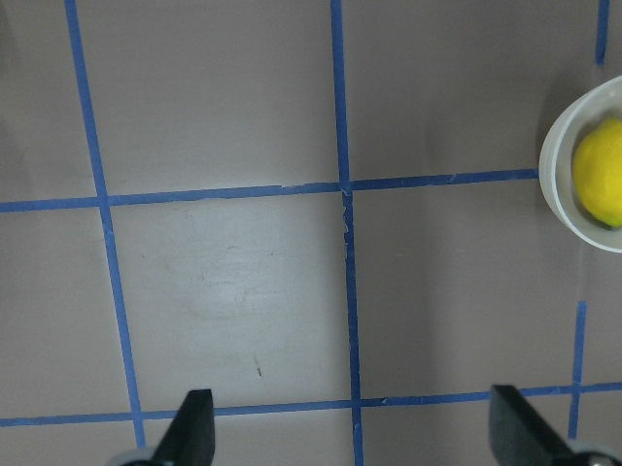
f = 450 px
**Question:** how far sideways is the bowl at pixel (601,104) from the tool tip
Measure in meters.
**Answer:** Looks like 0.257m right.

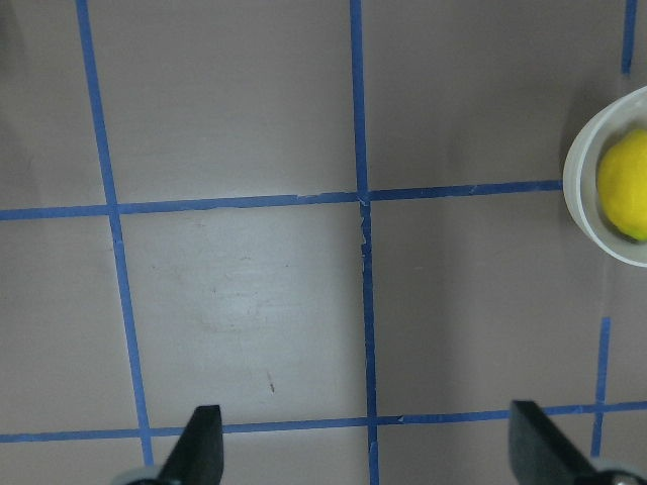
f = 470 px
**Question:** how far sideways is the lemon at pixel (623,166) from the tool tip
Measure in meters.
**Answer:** Looks like 0.237m right.

